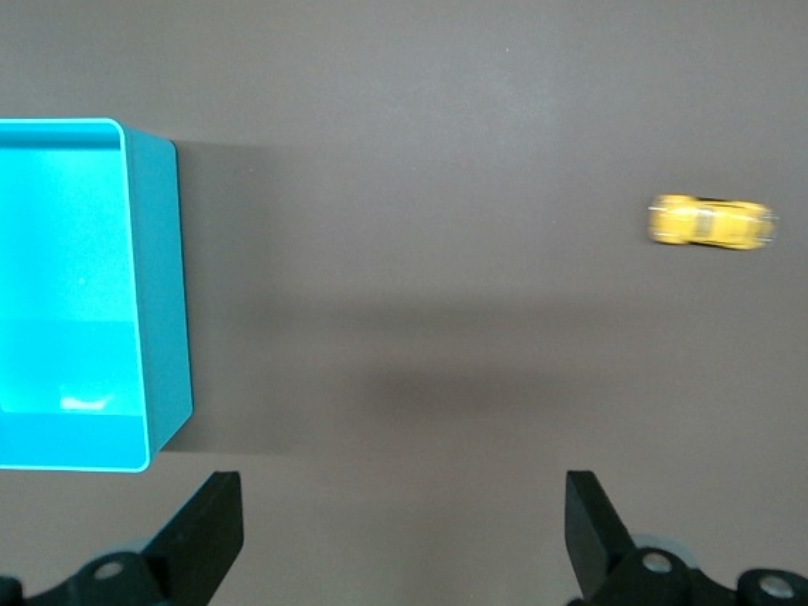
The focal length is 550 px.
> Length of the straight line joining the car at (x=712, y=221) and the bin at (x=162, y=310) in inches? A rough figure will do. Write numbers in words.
Twenty-one inches
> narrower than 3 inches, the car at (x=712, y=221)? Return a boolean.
True
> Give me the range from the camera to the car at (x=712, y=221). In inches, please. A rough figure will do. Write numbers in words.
Twenty-one inches
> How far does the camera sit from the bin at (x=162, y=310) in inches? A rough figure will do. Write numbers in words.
Twenty-one inches
